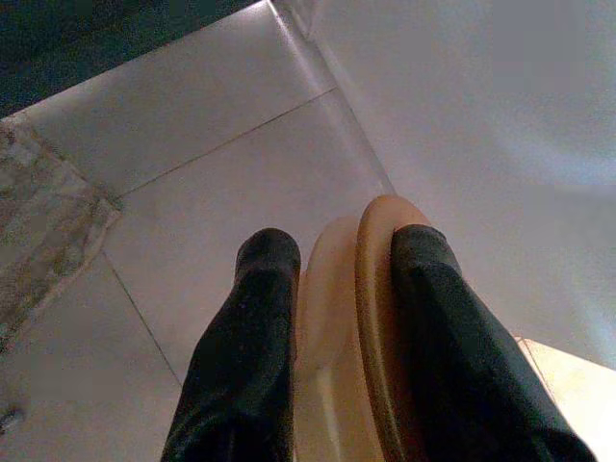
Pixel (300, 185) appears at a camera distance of 74.1 cm.
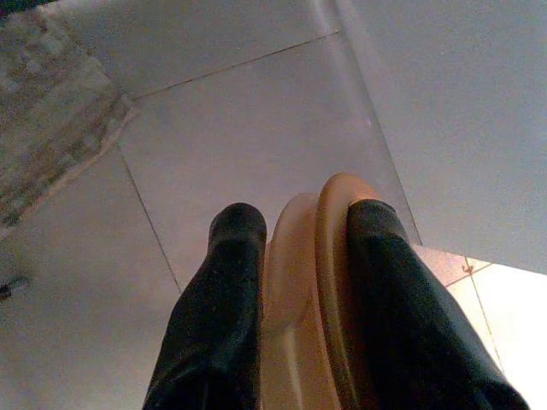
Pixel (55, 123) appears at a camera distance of 65.7 cm.
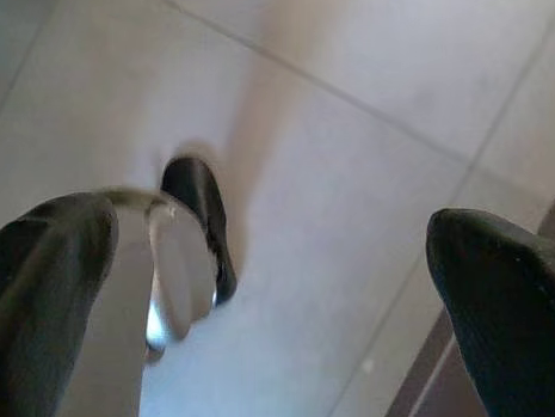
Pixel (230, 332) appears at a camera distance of 67.5 cm.
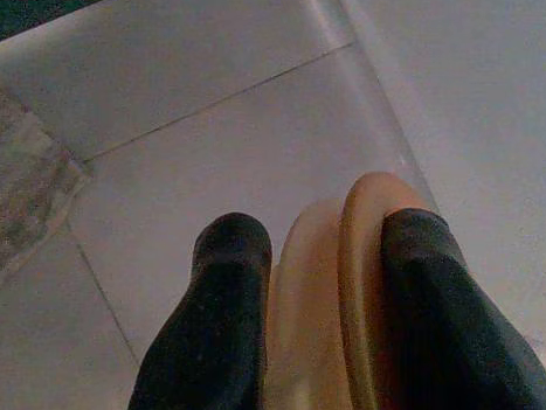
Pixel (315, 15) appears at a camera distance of 75.3 cm.
